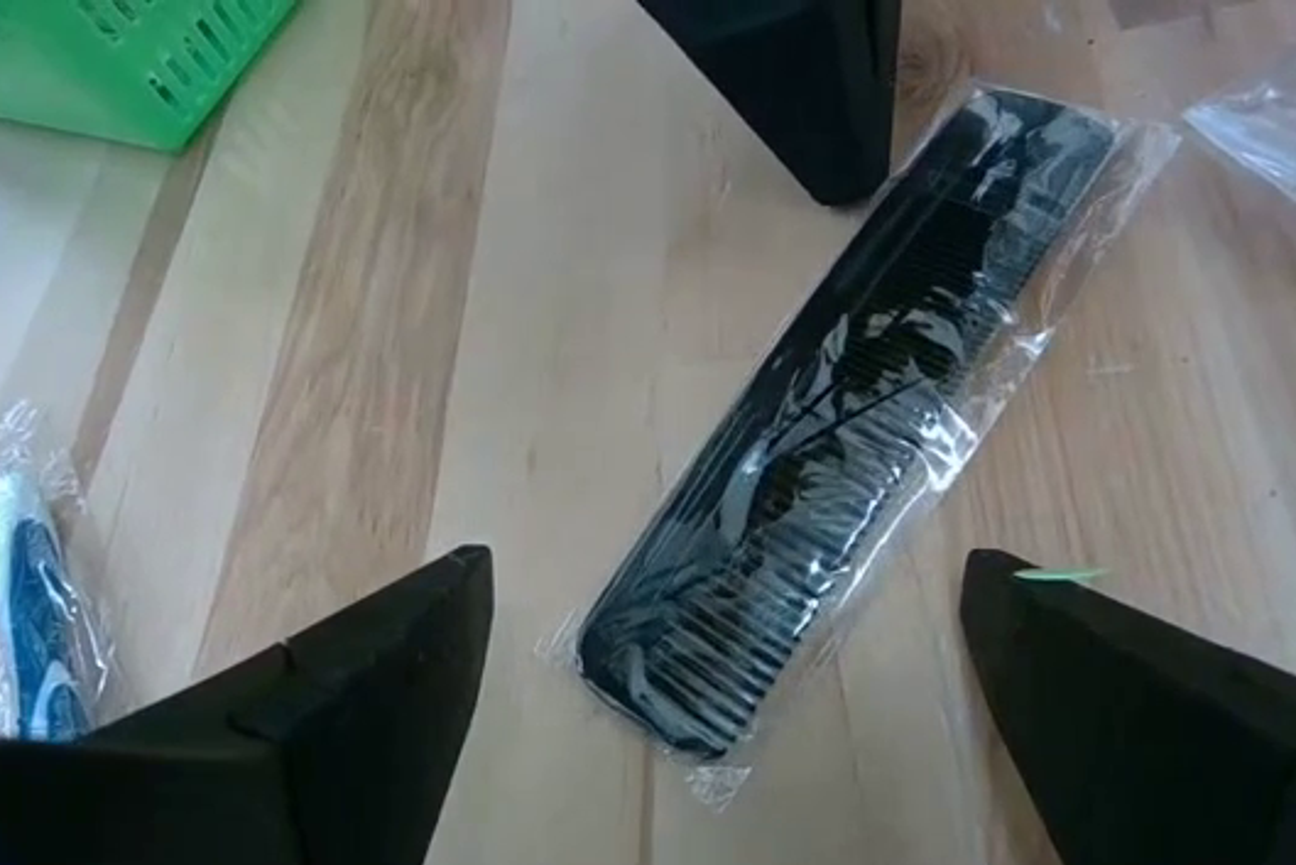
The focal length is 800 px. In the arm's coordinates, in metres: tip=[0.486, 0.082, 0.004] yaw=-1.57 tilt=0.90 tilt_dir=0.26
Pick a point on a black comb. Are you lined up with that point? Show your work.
Black comb: pixel (841, 437)
Spot straight below the gripper: (751, 607)
Gap right in the picture ≈ 0.016 m
Gap up in the picture ≈ 0.026 m
Picture right, in the arm's axes = (cos(yaw), sin(yaw)) = (cos(-1.57), sin(-1.57)) = (0.001, -1.000)
Picture up, in the arm's axes = (-sin(yaw), cos(yaw)) = (1.000, 0.001)
Move = gap right × picture right + gap up × picture up = 0.016 × (0.001, -1.000) + 0.026 × (1.000, 0.001) = (0.026, -0.016) m
New position = tip + move = (0.486, 0.082) + (0.026, -0.016) = (0.512, 0.066) m
Length of the move = √(0.026² + (-0.016)²) = 0.031 m
Lined up (within 0.02 m)? 0.031 ≥ 0.02, so no
